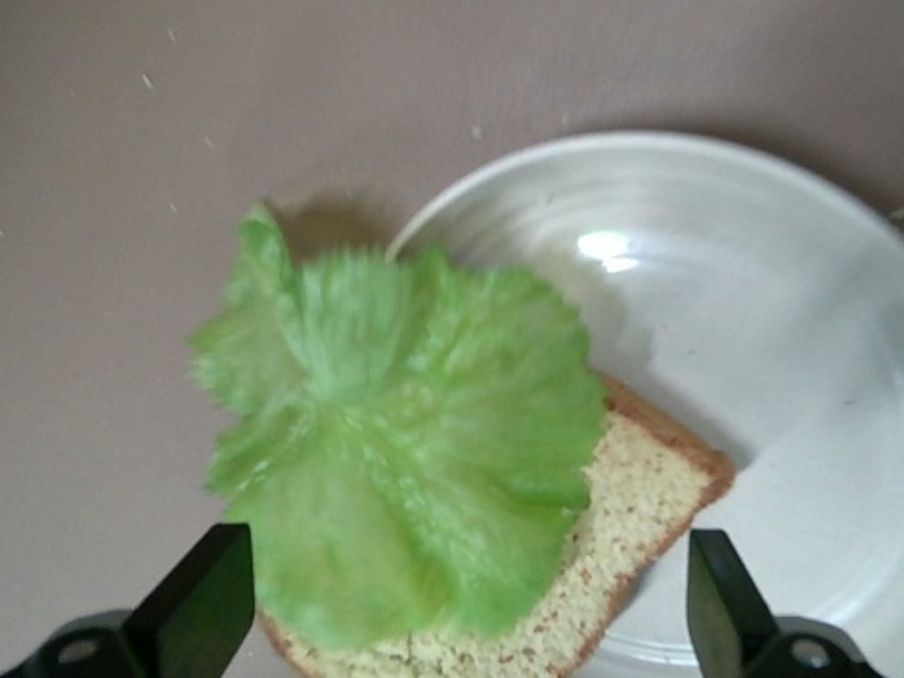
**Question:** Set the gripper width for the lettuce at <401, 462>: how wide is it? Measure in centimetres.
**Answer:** 12.1 cm

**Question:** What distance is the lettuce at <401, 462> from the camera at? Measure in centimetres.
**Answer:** 20.9 cm

